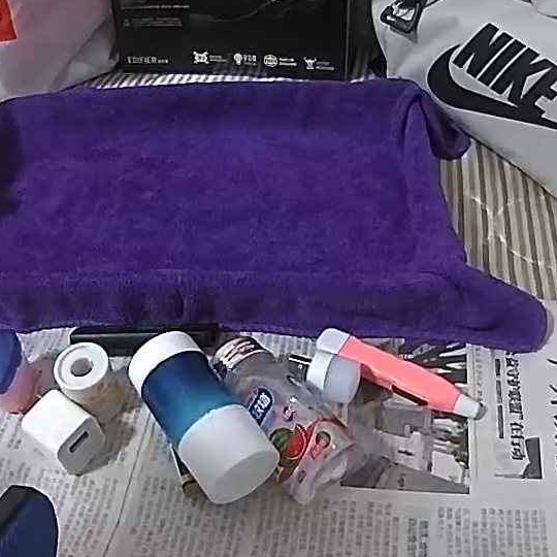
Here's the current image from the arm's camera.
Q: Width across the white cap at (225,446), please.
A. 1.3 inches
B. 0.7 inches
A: A.
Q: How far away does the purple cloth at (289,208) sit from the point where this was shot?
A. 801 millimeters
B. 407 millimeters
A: B.
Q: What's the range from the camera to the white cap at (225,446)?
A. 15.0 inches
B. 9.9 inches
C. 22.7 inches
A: B.
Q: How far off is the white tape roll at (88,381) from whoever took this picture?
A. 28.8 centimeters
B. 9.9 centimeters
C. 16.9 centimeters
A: A.
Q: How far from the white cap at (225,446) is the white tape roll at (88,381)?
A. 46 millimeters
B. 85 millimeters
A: B.
